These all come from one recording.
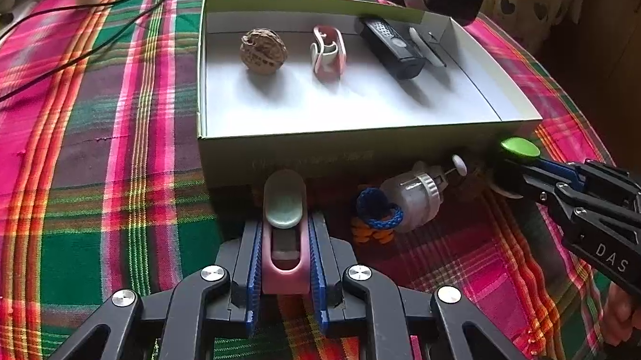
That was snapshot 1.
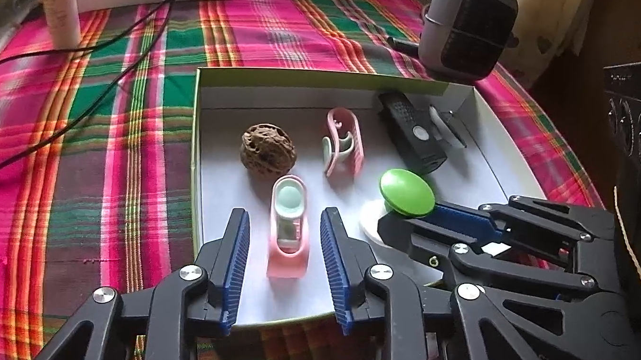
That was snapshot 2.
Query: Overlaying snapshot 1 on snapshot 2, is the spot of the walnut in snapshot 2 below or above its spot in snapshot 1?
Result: below
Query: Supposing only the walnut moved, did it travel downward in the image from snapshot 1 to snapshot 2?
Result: yes
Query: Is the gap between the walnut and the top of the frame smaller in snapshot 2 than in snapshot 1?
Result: no
